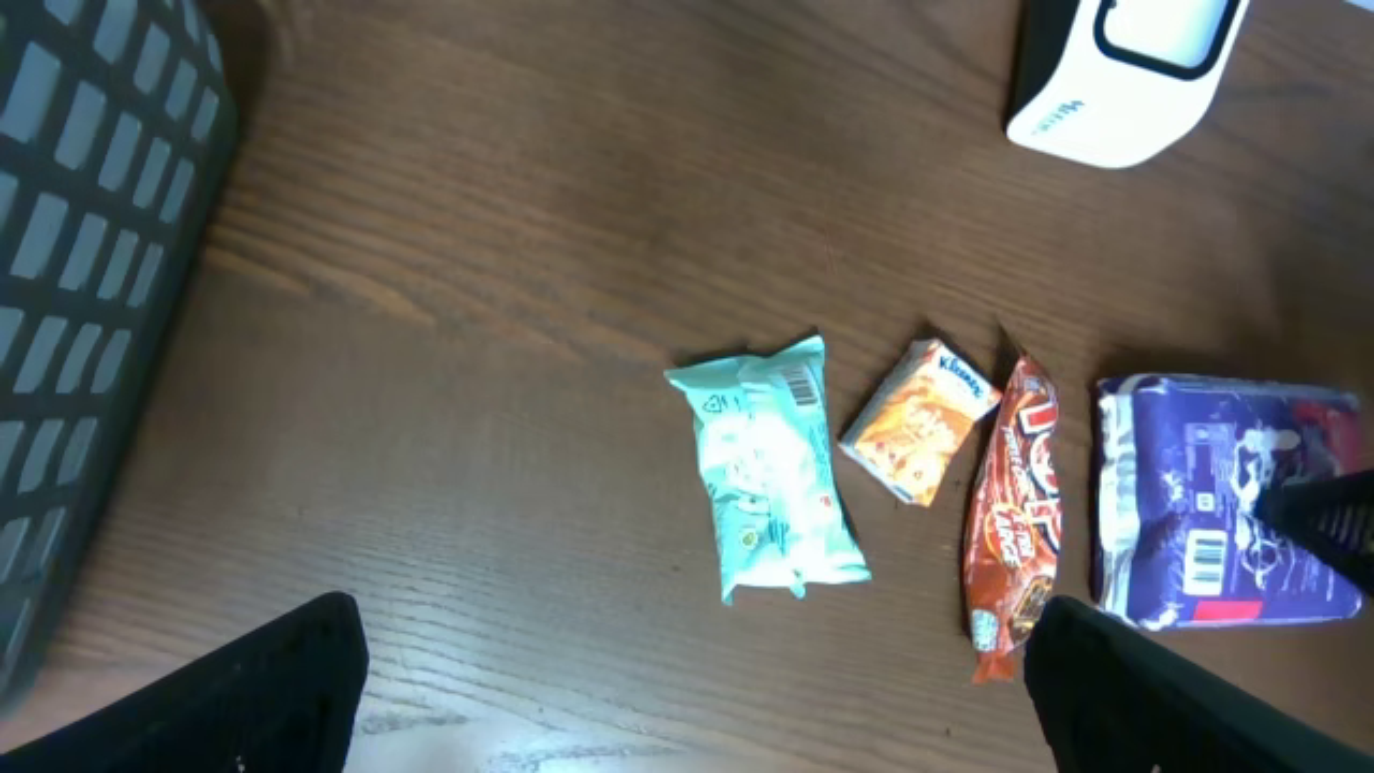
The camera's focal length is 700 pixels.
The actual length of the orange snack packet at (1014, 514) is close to 17 centimetres.
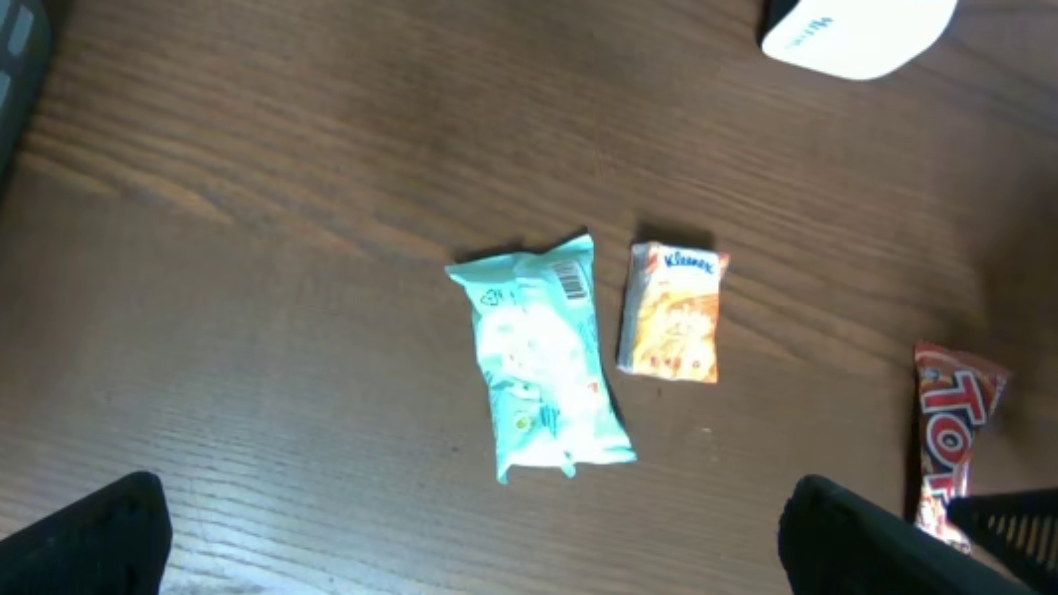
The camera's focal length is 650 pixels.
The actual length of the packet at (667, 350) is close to 7 centimetres.
